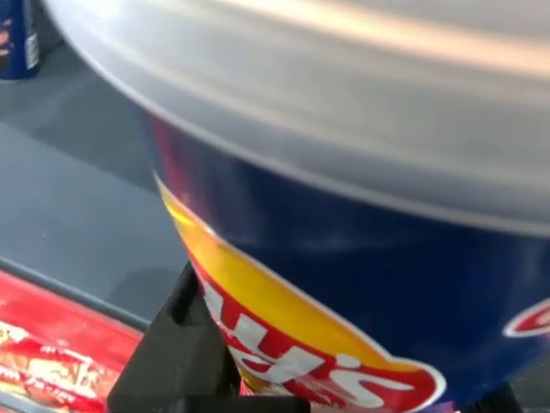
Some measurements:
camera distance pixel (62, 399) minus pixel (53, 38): 13.1 cm
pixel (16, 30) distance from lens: 37.9 cm
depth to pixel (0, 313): 32.0 cm
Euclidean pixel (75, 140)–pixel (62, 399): 39.6 cm
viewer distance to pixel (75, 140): 39.9 cm
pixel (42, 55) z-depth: 44.8 cm
